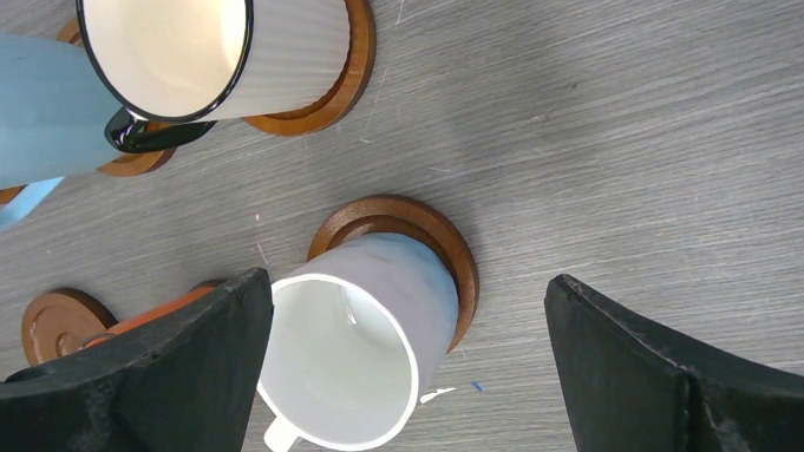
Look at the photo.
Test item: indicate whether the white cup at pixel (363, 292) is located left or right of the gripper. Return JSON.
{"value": "left"}
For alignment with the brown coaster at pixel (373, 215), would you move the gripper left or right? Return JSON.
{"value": "left"}
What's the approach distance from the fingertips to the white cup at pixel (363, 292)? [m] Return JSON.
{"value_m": 0.034}
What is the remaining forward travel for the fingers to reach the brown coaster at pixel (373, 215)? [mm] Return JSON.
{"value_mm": 116}
